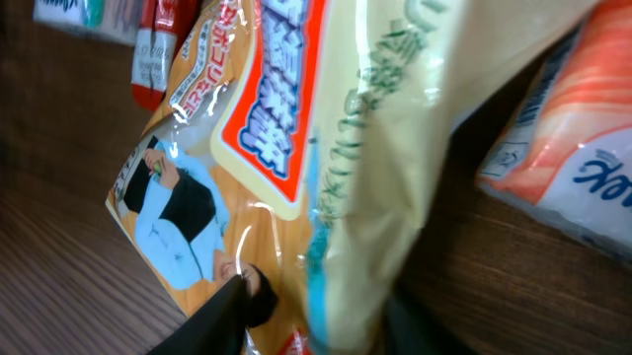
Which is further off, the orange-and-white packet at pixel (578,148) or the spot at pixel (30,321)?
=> the spot at pixel (30,321)
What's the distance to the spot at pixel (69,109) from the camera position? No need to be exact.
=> 0.18 metres
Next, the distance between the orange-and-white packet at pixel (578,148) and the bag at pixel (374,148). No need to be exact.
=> 0.04 metres
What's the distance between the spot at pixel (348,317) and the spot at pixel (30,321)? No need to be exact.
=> 0.23 metres
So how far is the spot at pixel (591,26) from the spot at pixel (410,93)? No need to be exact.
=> 0.04 metres
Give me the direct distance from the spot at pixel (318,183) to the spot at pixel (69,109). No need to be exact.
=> 0.18 metres
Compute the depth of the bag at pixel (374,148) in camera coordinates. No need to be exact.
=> 0.07 metres
